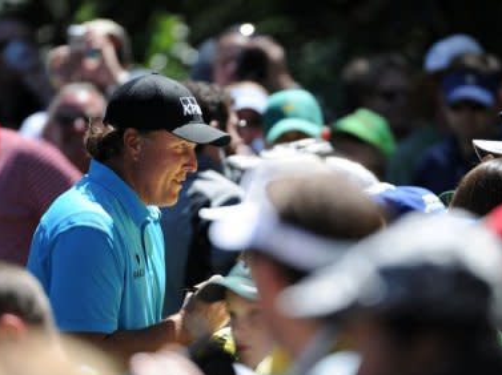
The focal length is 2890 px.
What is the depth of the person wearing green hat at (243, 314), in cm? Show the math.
Edge pixels: (230, 272), (257, 369)
True size ≈ 28.9 cm
Size in pixels = √((257 − 230)² + (369 − 272)²) = 101 px
Depth = focal length × true size / size in pixels = 2890 × 28.9 / 101 = 826.9 cm
